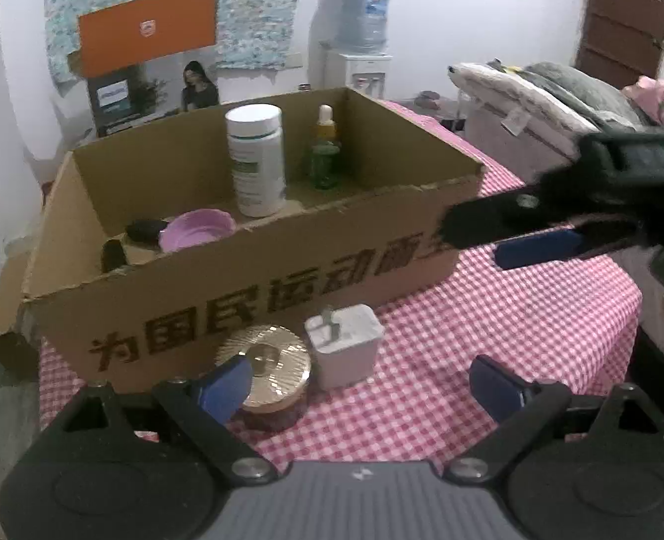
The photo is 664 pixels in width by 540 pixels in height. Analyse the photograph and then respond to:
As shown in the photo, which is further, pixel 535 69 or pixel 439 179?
pixel 535 69

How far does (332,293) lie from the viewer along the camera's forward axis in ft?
0.818

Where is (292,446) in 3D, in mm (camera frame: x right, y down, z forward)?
(-25, 106, 204)

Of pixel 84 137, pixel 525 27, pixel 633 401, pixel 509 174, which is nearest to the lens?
pixel 633 401

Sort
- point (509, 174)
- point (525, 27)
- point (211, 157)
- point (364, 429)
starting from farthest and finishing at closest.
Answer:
point (525, 27), point (509, 174), point (211, 157), point (364, 429)

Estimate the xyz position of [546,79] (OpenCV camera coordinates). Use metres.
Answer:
(0.533, -0.491, 0.734)

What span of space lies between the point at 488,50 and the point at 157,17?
2.033 meters

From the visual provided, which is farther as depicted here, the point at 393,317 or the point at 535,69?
the point at 535,69

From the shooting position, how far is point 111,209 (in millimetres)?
336

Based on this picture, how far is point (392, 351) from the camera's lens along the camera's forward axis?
0.262 meters

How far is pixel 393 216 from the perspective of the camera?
8.90 inches

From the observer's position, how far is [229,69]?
1584 millimetres

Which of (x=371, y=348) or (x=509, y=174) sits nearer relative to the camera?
(x=371, y=348)

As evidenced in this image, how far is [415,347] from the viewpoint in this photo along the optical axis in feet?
0.865

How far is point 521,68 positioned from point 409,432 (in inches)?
38.16

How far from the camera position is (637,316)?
30.0cm

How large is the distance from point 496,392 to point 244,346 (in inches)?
5.76

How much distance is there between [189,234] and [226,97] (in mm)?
1617

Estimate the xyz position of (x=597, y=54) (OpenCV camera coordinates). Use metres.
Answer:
(2.037, -1.723, 1.986)

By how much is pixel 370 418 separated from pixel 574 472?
0.594 ft

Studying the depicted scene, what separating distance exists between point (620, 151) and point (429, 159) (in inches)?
8.37

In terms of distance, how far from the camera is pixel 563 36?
2.034m

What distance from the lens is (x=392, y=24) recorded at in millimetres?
1685
